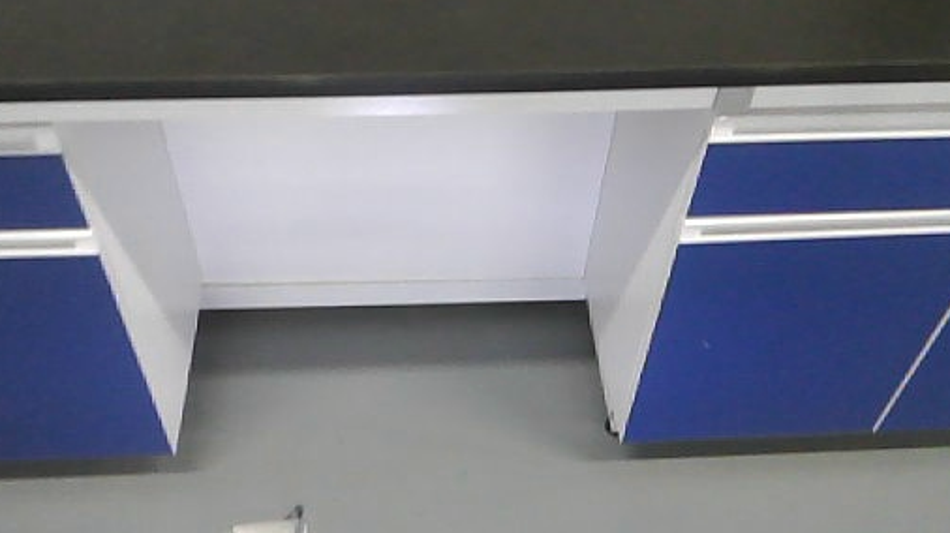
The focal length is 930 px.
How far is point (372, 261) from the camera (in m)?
1.643
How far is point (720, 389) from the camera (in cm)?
136.3
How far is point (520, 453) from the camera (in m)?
1.536
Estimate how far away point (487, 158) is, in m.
1.456
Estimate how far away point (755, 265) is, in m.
1.171
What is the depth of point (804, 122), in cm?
102.0
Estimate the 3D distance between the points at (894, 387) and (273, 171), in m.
1.005
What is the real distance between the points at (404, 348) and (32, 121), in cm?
81.6
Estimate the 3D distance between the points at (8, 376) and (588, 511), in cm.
88.6
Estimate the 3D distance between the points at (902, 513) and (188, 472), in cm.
114.2
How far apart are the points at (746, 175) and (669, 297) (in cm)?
20.0
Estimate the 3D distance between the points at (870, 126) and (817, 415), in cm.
56.0
